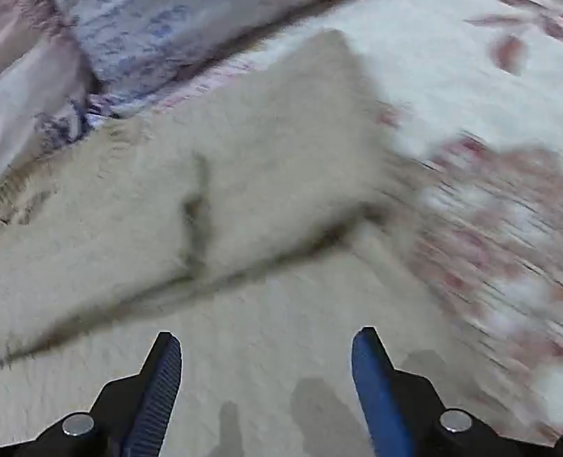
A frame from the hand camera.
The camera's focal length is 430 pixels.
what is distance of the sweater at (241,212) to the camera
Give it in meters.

~0.209 m

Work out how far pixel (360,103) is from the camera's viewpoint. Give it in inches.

~8.0 in

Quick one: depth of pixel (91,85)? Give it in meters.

~0.364 m

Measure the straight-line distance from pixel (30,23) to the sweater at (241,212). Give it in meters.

~0.285 m

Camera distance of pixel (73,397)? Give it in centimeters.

~21.1 cm

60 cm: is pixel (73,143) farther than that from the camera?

no

